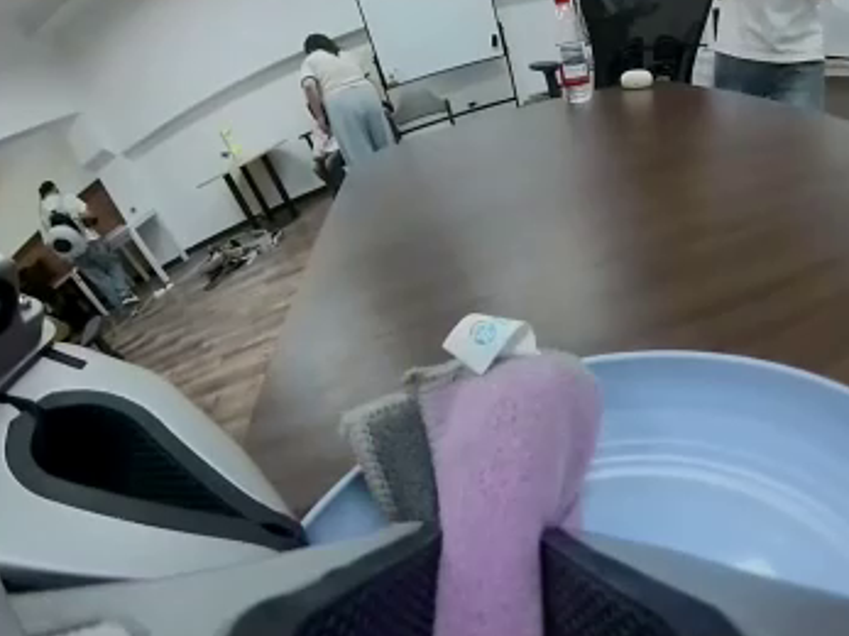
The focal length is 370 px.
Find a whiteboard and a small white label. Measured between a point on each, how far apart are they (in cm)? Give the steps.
Whiteboard: pixel (436, 25), depth ≈ 289.4 cm
Small white label: pixel (485, 336), depth ≈ 12.1 cm
Gap across the image ≈ 309.3 cm
Depth gap = 289.4 − 12.1 = 277.3 cm
Straight-line distance = √(gap across the image² + depth gap²) = √(309.3² + 277.3²) = 415.4 cm
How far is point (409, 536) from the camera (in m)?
0.093
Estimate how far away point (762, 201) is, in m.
0.260
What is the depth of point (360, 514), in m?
0.126
